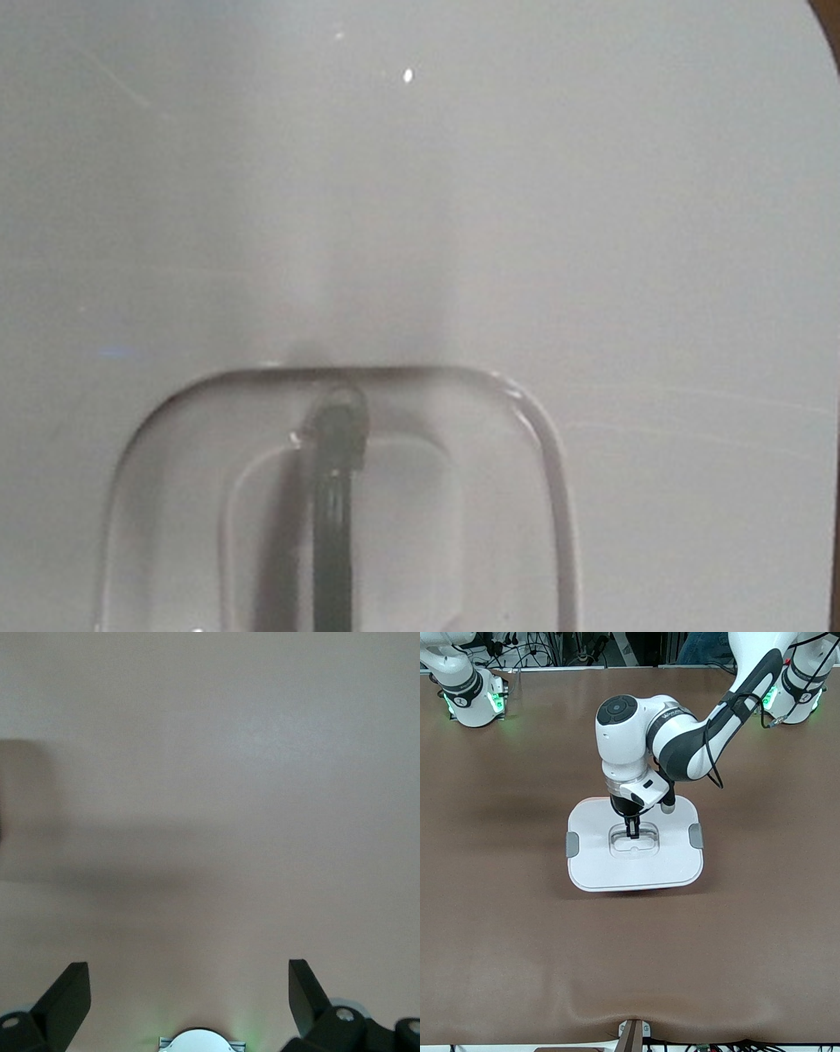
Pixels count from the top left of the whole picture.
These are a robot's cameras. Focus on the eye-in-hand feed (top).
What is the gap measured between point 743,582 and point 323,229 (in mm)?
121

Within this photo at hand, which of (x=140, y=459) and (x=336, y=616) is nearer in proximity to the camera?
(x=336, y=616)

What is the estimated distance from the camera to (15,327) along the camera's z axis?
16.2 centimetres

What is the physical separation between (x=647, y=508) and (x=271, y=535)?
81 millimetres

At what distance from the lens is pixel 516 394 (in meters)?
0.180

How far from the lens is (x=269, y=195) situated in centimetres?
16.9

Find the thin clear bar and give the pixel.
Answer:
(332,531)

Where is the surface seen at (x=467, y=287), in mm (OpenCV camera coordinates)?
(9, -5, 177)

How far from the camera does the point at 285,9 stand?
17.5 centimetres

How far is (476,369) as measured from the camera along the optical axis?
0.178 metres

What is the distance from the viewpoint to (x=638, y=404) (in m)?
0.187

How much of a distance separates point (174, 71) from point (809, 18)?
0.444ft

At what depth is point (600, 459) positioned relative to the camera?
18.5 centimetres

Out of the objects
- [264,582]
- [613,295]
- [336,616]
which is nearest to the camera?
[336,616]

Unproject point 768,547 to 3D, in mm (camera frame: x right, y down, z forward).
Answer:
(78, 52, 193)

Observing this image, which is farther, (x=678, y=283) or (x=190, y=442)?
(x=678, y=283)

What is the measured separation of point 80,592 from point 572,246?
0.391ft

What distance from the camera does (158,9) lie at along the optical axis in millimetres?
173
